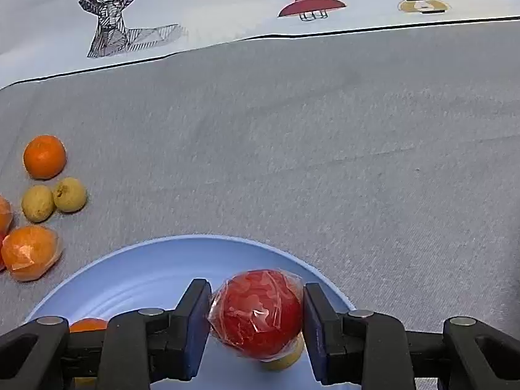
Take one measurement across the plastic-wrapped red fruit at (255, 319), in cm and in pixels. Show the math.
Actual size ≈ 2.8 cm
Endpoints: (255, 269), (255, 360)
Size in the image = 360 − 269 = 91 px
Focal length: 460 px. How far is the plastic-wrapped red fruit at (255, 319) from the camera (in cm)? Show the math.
Depth = focal length × actual size / size in the image = 460 × 2.8 / 91 = 14.2 cm
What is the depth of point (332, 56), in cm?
44.1
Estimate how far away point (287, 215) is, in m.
0.307
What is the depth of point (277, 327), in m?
0.130
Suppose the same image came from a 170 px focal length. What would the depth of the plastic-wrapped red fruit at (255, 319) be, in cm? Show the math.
Depth = focal length × actual size / size in the image = 170 × 2.8 / 91 = 5.2 cm
